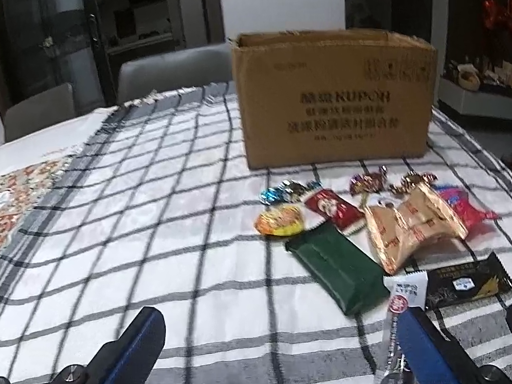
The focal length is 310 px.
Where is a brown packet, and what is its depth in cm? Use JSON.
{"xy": [422, 220], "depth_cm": 23.1}
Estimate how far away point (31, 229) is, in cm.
32.2
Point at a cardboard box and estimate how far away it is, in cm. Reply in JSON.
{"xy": [339, 94], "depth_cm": 31.1}
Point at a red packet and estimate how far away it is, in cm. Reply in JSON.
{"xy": [322, 202], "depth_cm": 29.1}
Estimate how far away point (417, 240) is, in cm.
22.6
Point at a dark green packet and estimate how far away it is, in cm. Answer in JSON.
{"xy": [347, 274], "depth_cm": 23.0}
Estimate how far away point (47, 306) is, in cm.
22.7
